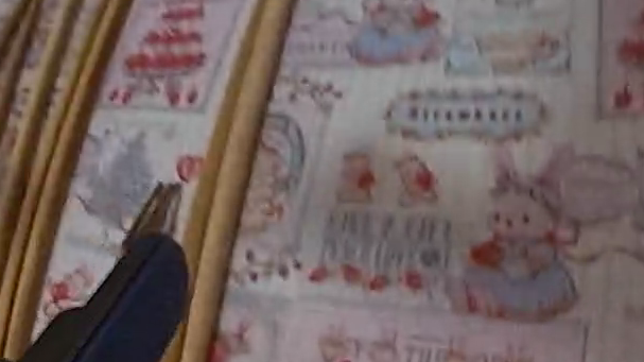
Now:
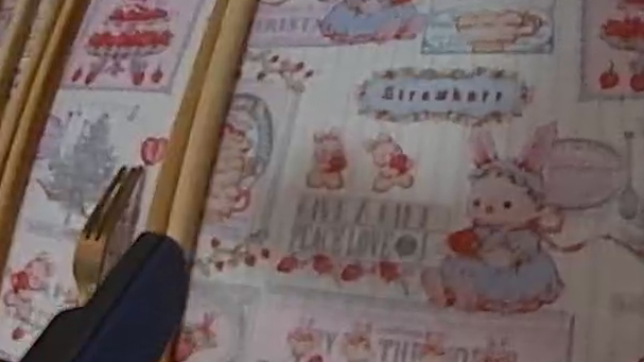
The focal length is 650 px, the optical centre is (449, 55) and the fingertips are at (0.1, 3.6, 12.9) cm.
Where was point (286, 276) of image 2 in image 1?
[316, 285]
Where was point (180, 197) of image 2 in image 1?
[216, 213]
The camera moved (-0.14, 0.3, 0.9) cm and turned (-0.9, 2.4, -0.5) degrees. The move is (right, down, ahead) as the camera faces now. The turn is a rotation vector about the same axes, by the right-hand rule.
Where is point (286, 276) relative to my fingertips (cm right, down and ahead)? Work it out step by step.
Match in image 1: (316, 285)
Lens distortion: too large to triangulate
Depth by eye: about 14.7 cm
Right of the camera: about -3.9 cm
Down from the camera: about 5.3 cm
Offset = (right, down, depth) - fingertips = (-3.9, 5.3, 14.7) - (0.1, 3.6, 12.9) = (-4.0, 1.7, 1.8) cm
Is that point where the fingertips would close? no
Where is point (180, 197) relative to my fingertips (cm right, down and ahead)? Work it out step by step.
Match in image 1: (216, 213)
Lens distortion: too large to triangulate
Depth by eye: about 15.9 cm
Right of the camera: about -7.1 cm
Down from the camera: about 3.8 cm
Offset = (right, down, depth) - fingertips = (-7.1, 3.8, 15.9) - (0.1, 3.6, 12.9) = (-7.2, 0.2, 3.0) cm
Is that point where the fingertips would close? no
